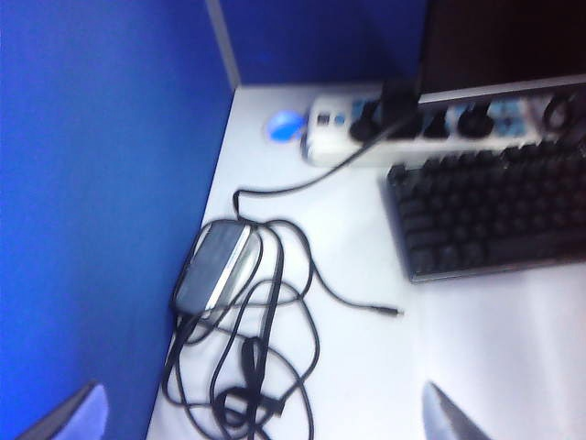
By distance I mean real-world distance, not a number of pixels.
Measure the point at (21, 260) to the point at (3, 238), straight line.
0.7 in.
Need depth of the point at (203, 316) from the camera.
(A) 28.8 in
(B) 87.6 in
(C) 50.2 in
(D) 16.5 in
D
From where this photo was taken, how far away is the point at (3, 238)?
(A) 13.1 in
(B) 8.9 in
(C) 28.2 in
(D) 19.2 in
B
Report the depth value at the point at (114, 241).
(A) 102.1 in
(B) 25.9 in
(C) 51.4 in
(D) 13.0 in
D
How far is the point at (152, 122) located from the point at (423, 266)?
(A) 11.8 in
(B) 6.8 in
(C) 3.9 in
A
Has the point at (504, 203) got more than 30 in of space between it and the camera?
(A) Yes
(B) No
B
